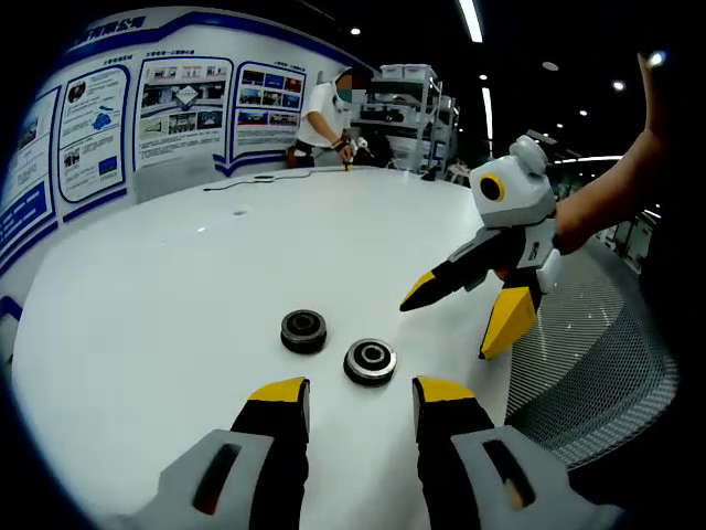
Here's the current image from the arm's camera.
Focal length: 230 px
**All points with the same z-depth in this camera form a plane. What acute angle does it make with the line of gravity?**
30 degrees.

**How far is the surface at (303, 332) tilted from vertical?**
83 degrees.

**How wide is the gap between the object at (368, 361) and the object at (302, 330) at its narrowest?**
1.1 inches.

